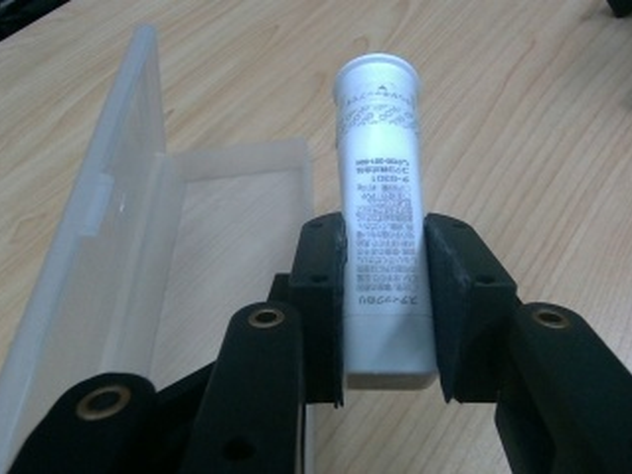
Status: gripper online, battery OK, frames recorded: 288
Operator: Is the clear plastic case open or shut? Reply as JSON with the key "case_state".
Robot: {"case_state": "open"}
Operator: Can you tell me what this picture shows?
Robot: A black gripper is holding a white tube with printed Japanese text above a light wood-grain surface, with an open translucent plastic case to the left.
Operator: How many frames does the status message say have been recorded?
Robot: The status message says 288 frames have been recorded.
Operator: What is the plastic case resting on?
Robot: The plastic case is resting on a surface with a light wood grain.
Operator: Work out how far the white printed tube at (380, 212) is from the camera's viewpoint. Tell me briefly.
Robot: It's 100mm away.
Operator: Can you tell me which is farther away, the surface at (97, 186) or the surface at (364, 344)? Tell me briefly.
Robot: The surface at (97, 186) sits farther back.
